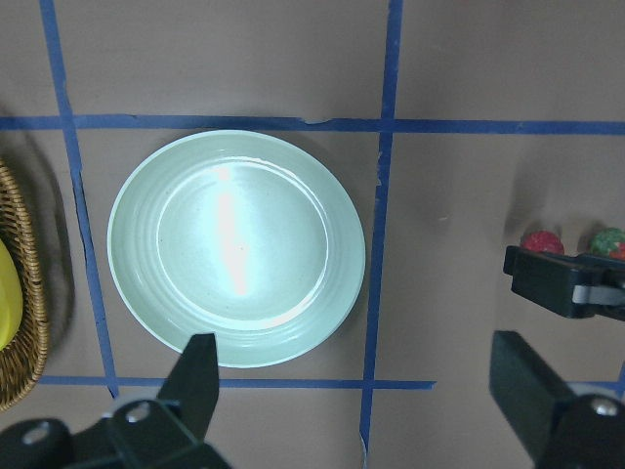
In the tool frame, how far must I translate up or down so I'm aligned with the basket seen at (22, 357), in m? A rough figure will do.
Down 0.11 metres.
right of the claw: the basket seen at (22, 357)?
No.
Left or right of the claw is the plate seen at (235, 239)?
Left.
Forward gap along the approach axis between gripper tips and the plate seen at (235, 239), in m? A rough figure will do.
0.21 metres.
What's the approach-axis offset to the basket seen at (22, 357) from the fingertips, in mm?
203 millimetres.
